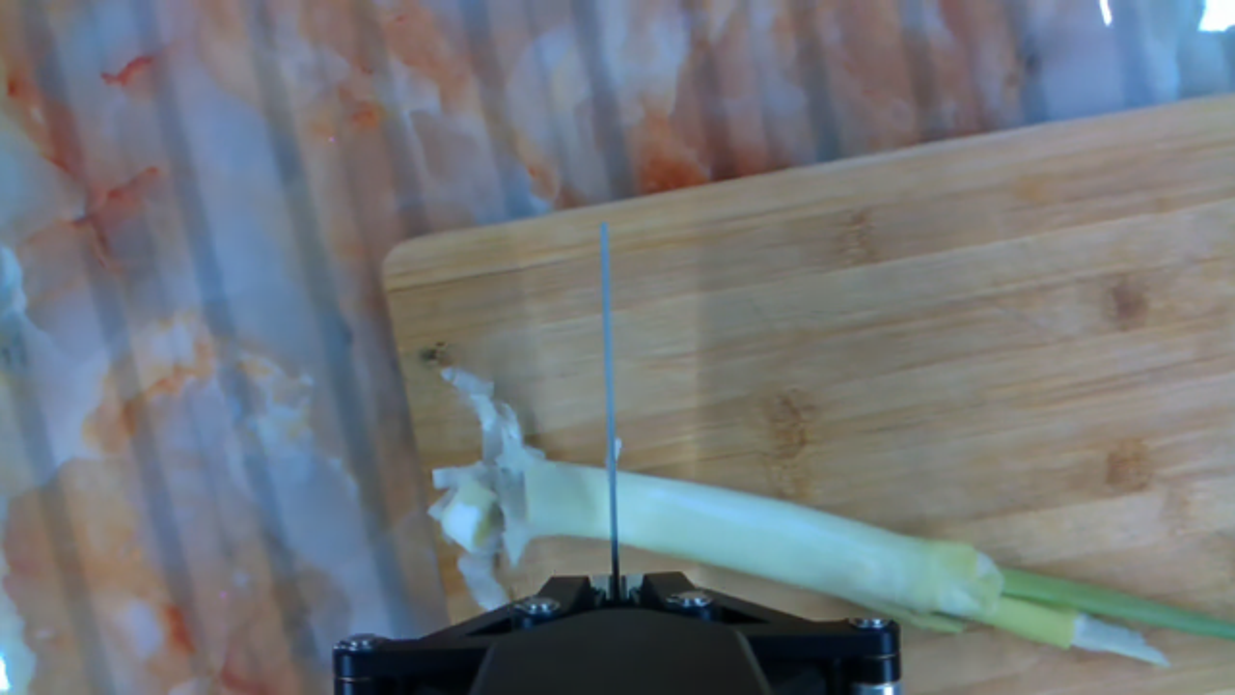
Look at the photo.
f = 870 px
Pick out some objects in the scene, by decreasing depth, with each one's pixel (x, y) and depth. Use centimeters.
1. wooden cutting board: [1019, 346]; 32.0 cm
2. green onion stalk: [514, 497]; 31.6 cm

